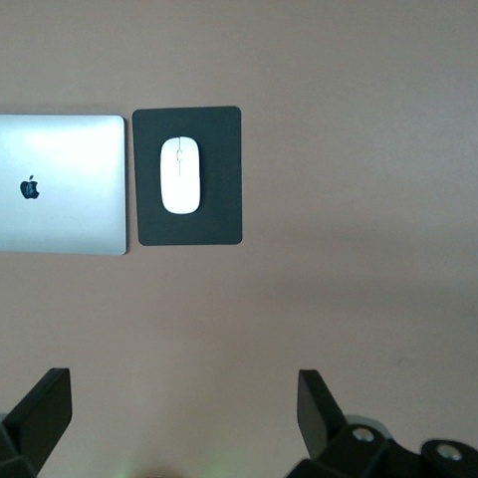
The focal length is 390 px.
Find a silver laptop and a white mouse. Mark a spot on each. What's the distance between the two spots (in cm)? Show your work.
Silver laptop: pixel (29, 183), depth ≈ 59.7 cm
White mouse: pixel (179, 151), depth ≈ 57.6 cm
Difference in the image plane ≈ 23.9 cm
Depth difference = 59.7 - 57.6 = 2.1 cm
Total distance = √(difference in the image plane² + depth difference²) = √(23.9² + 2.1²) = 24.0 cm
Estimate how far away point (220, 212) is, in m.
0.599
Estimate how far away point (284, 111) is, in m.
0.569
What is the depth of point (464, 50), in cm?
54.4
